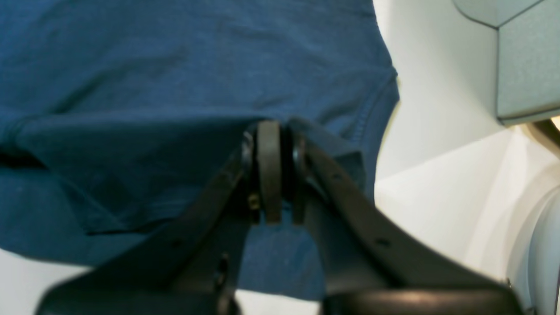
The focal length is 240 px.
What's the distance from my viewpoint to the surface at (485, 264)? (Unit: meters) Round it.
0.23 m, roughly.

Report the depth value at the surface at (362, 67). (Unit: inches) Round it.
Approximately 9 in.

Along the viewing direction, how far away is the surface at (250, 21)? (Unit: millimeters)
224 mm, roughly.

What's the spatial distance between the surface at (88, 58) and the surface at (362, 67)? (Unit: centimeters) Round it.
My estimate is 23 cm.

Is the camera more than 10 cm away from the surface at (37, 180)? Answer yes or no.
Yes.

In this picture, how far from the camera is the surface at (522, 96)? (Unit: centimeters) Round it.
The camera is 23 cm from the surface at (522, 96).

